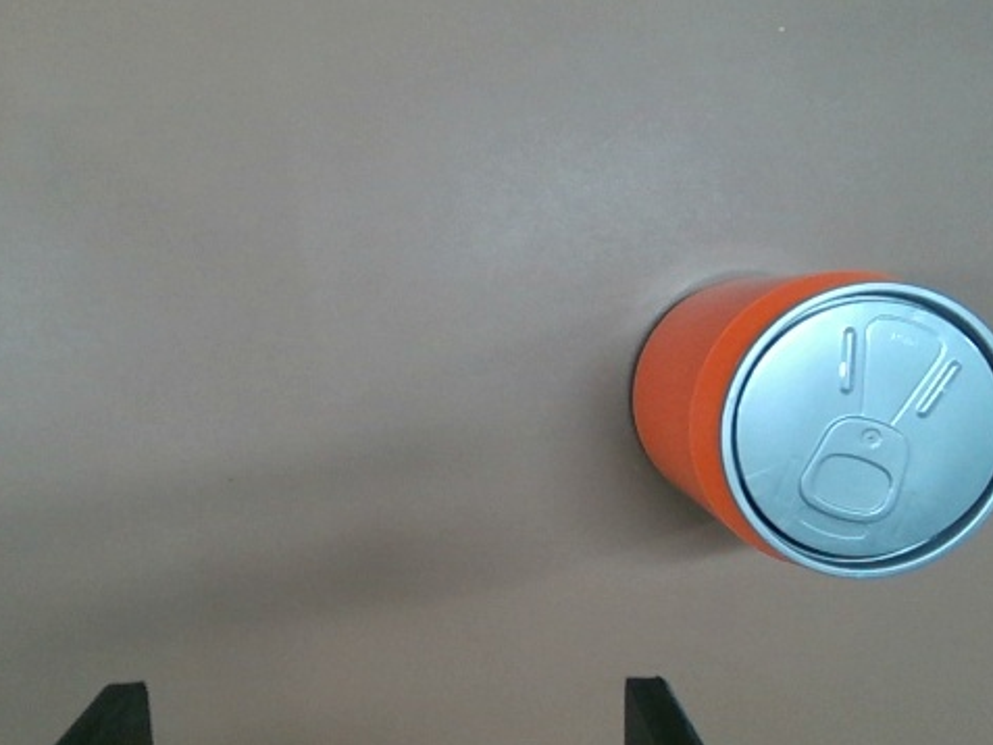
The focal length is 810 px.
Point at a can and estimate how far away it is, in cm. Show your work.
Location: (837, 410)
Edges: (778, 557), (873, 272)
Size in pixels = sqrt((873 - 778)^2 + (557 - 272)^2) = 300 px
Actual size ≈ 16.5 cm
Distance from the camera = focal length * actual size / size in pixels = 810 * 16.5 / 300 = 44.5 cm
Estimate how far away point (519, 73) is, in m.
0.615
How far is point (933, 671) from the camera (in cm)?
66.2
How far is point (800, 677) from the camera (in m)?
0.668
